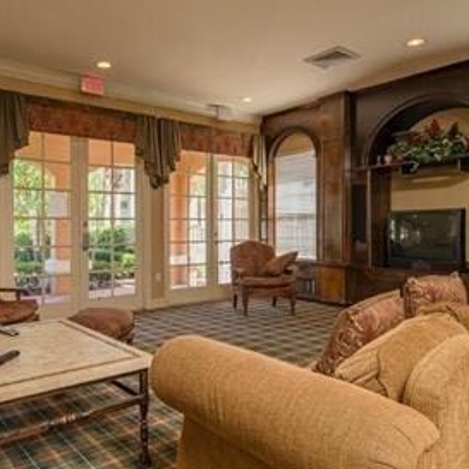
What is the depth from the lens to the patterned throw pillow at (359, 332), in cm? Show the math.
Edges: (312, 368), (404, 299)
Real size across the view ≈ 36.6 cm
Size in pixels = √((404 - 312)² + (368 - 299)²) = 115 px
Focal length ≈ 440 px
Depth = focal length · real size / size in pixels = 440 · 36.6 / 115 = 140.0 cm
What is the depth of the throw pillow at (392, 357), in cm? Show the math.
Edges: (333, 376), (466, 327)
Real size across the view ≈ 38.3 cm
Size in pixels = √((466 - 333)² + (376 - 327)²) = 142 px
Depth = focal length · real size / size in pixels = 440 · 38.3 / 142 = 118.7 cm
